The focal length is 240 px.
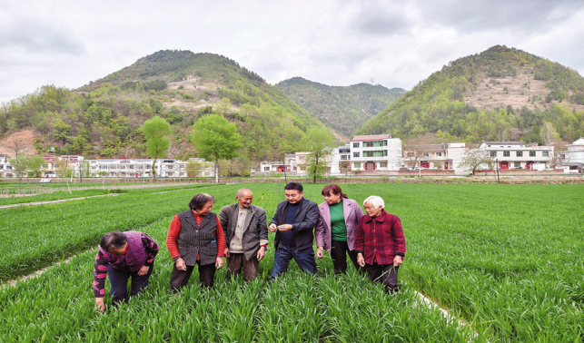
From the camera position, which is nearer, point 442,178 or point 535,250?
point 535,250

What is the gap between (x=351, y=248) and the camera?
12.5ft

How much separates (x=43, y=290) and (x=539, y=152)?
84278 millimetres

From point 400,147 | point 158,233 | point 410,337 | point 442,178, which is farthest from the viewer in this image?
point 400,147

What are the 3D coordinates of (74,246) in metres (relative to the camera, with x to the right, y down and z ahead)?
(-5.96, 2.05, 6.54)

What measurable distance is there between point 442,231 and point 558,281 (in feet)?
14.9

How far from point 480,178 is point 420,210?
37.2 metres

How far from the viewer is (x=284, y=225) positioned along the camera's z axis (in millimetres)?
3510

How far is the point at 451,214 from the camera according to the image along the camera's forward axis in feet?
36.9

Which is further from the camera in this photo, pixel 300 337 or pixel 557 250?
pixel 557 250

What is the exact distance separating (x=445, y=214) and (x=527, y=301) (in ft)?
31.3

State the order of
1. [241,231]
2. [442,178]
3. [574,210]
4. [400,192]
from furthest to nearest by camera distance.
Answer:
[442,178]
[400,192]
[574,210]
[241,231]

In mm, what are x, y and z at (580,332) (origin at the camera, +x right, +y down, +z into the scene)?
(2804, 1565, 2322)

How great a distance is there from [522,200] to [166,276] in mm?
21406

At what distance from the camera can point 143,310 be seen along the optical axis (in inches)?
111

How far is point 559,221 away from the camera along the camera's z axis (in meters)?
8.83

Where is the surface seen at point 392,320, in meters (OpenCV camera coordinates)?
(1.05, 1.56, 2.49)

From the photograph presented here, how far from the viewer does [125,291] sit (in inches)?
130

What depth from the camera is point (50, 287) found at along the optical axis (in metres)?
3.64

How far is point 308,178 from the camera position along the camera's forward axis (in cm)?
4656

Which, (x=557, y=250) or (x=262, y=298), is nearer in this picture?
(x=262, y=298)

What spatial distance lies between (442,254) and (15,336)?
689 centimetres

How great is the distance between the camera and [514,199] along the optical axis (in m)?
16.7
